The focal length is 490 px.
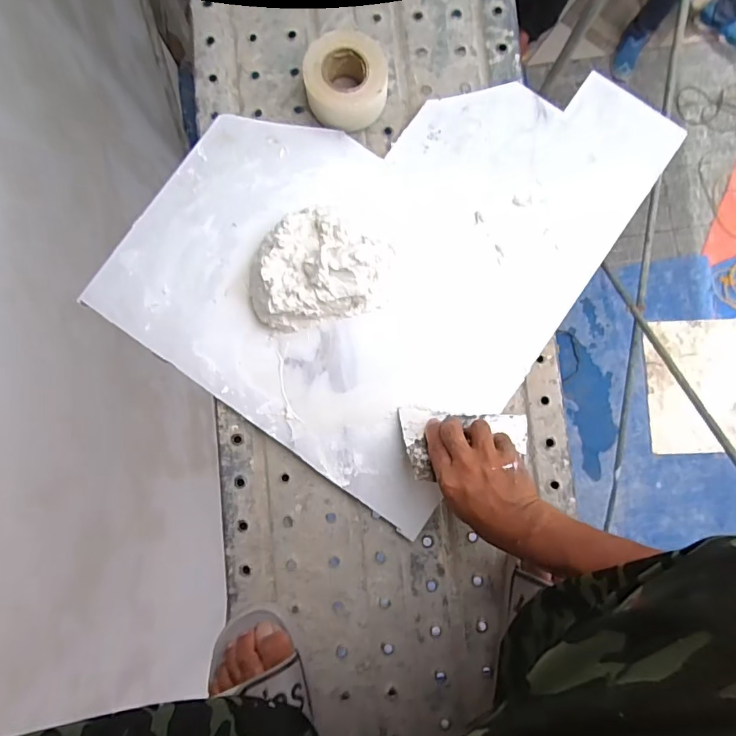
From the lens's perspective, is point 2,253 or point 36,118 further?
point 36,118

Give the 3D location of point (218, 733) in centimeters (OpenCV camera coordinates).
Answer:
(-14.1, 34.4, 45.8)

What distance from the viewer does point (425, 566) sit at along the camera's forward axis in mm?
590

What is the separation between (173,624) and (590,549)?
5.223 ft

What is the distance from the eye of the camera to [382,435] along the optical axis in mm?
587

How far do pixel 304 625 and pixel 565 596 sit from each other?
313 millimetres

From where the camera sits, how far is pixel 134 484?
5.043 ft

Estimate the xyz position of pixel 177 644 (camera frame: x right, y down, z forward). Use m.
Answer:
(-0.625, 0.907, 1.596)

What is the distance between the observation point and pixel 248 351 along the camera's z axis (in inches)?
23.58

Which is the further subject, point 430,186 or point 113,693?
point 113,693

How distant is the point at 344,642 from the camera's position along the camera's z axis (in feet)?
1.910

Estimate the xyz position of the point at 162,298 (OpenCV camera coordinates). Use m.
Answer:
(-0.258, -0.086, 0.609)

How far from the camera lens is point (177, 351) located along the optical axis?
604mm

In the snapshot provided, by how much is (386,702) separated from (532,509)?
310mm

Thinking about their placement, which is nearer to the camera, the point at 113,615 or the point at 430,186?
the point at 430,186

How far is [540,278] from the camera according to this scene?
61.2 centimetres

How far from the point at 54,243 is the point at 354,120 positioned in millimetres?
1110

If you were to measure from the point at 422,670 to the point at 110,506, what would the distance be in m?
1.143

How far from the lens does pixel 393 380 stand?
597 millimetres

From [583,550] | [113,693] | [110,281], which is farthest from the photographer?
[113,693]

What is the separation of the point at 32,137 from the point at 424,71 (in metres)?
1.231

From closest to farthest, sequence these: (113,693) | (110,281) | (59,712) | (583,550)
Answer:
1. (583,550)
2. (110,281)
3. (59,712)
4. (113,693)

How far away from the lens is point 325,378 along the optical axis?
59.6 cm
